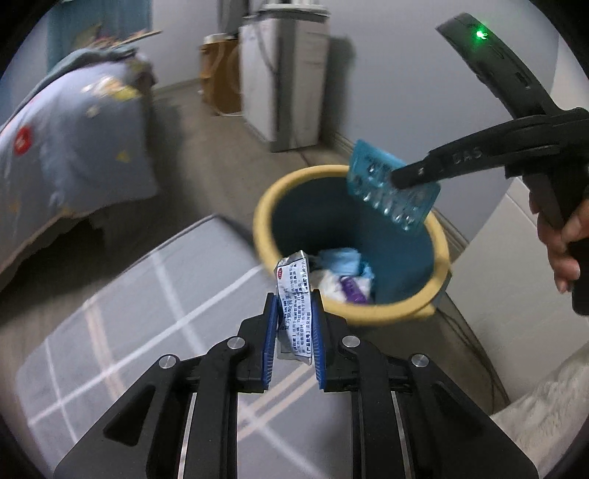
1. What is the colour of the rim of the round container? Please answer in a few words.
Yellow.
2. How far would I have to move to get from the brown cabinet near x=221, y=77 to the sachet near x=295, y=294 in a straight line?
approximately 1408 mm
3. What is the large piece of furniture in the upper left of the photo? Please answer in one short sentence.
It is a bed with a patterned grey-blue cover.
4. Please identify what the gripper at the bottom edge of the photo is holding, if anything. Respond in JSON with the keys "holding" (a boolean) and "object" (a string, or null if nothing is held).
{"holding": true, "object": "small white packet with printed text"}
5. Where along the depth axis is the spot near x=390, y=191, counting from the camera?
approximately 191 mm
